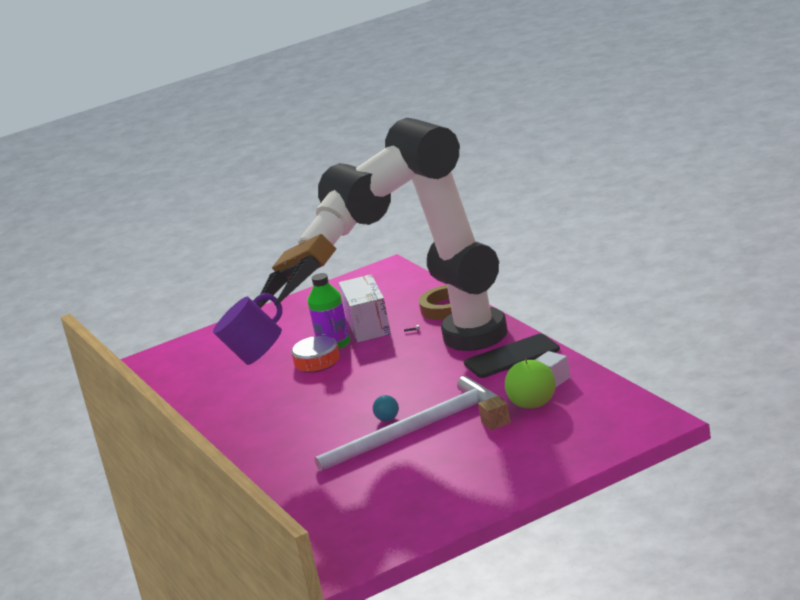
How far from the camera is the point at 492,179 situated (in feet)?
18.458

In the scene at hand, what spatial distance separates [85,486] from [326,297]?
4.395 ft

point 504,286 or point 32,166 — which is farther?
point 32,166

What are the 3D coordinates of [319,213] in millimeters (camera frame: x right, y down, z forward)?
(-138, -148, 2909)

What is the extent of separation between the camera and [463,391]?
113.03 inches

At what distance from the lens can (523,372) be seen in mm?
2761

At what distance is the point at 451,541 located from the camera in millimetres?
2474

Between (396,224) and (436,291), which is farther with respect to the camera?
(396,224)

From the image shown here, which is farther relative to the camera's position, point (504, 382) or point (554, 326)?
point (554, 326)

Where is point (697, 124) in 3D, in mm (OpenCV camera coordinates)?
(1010, -596, 5754)

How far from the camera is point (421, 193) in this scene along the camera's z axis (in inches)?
115.20

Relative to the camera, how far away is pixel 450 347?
3.051 metres

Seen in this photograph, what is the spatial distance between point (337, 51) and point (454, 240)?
4576 millimetres

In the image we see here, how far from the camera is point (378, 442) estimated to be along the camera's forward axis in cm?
275.8

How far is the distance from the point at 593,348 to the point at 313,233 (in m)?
1.650

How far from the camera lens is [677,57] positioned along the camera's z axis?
6469 mm

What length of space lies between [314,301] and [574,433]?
63.2 centimetres
